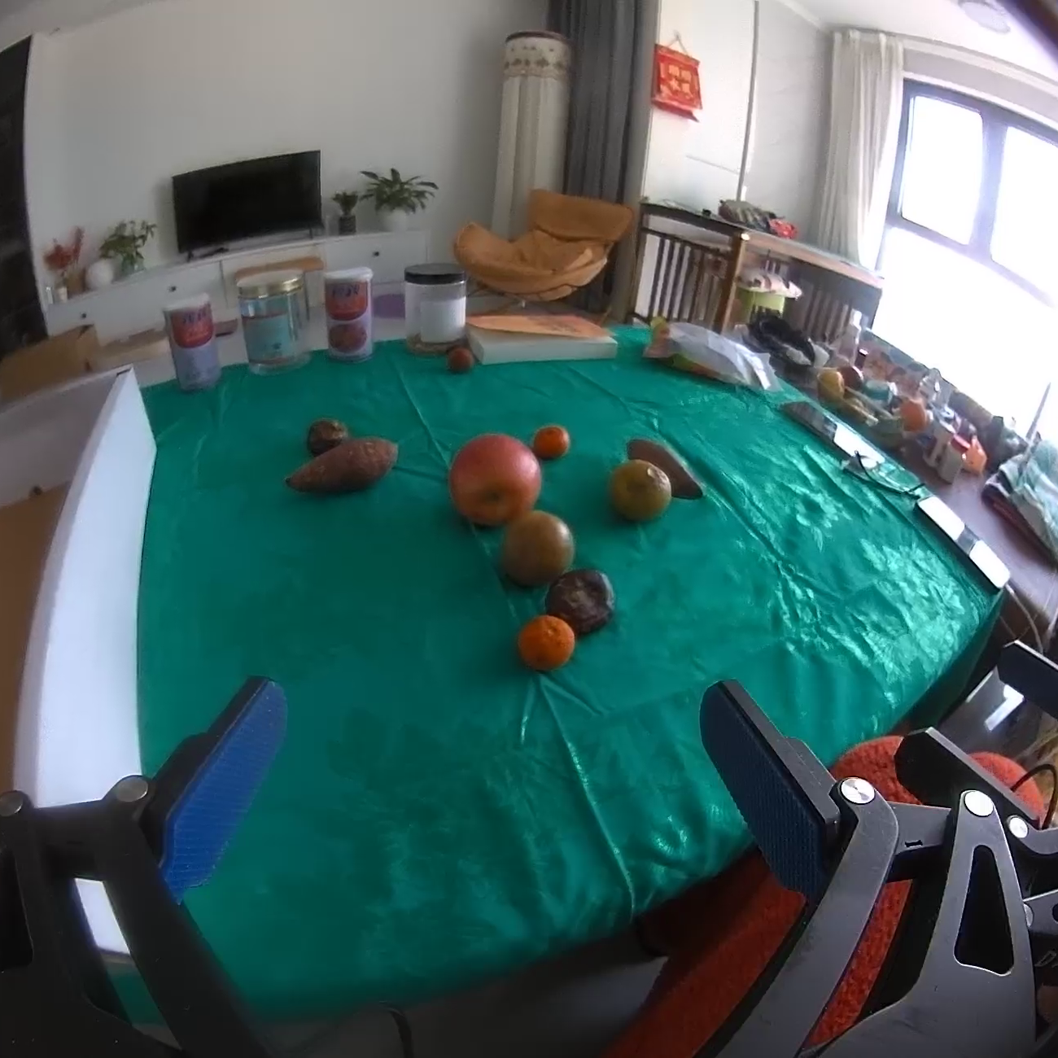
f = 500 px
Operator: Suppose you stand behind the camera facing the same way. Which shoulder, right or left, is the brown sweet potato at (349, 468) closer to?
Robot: left
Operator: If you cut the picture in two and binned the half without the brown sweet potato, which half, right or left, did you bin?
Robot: right
